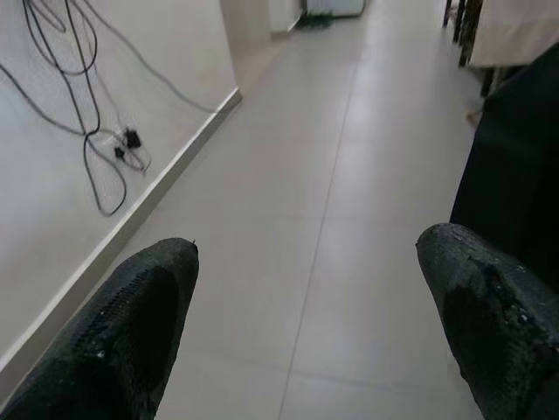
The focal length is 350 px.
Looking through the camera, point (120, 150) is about 1169 mm away.
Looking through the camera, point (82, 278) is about 1054 mm away.
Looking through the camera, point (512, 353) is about 63 mm away.
